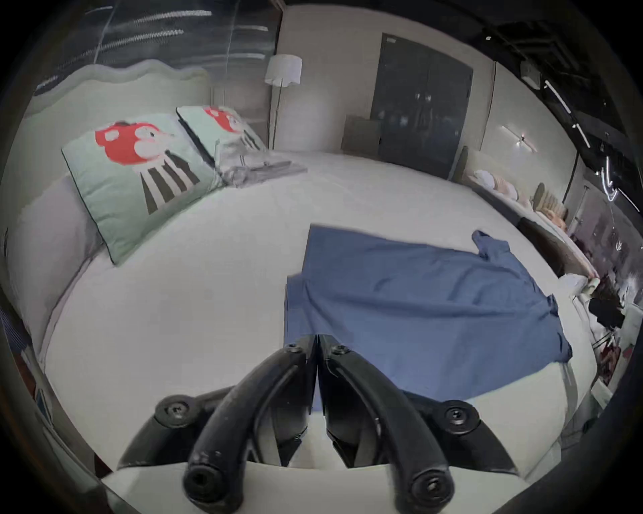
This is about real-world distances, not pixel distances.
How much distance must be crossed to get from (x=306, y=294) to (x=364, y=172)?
2.472ft

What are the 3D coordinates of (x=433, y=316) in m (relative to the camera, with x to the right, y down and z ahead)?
(0.162, 0.088, 0.239)

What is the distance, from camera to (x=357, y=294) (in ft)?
0.85

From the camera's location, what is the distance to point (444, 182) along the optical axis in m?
1.03

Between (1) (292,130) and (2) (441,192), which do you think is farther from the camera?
(1) (292,130)

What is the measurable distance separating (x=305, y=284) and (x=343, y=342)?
9.8 cm

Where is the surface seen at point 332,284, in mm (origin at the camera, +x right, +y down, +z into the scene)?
(14, 40, 269)

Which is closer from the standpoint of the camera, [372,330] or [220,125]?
[372,330]

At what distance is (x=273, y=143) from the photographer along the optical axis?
231.8cm

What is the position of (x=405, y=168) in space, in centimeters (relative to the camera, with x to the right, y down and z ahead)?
(55.8, -59.7, 111.3)

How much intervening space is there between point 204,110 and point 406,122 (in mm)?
2556

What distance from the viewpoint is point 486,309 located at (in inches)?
9.87

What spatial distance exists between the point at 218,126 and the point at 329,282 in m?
0.79

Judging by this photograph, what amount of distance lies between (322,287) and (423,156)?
2.98 meters

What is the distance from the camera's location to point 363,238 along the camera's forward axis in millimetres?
368

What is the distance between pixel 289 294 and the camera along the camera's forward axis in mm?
251

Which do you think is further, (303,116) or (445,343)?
(303,116)

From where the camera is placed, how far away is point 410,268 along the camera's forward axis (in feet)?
1.03

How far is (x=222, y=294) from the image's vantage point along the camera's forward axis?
0.23 meters

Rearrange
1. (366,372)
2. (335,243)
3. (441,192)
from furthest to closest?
(441,192) > (335,243) > (366,372)

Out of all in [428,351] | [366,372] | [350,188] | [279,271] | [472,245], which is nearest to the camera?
[366,372]

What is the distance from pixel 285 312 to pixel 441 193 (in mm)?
929

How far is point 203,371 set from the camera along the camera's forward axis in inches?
6.07
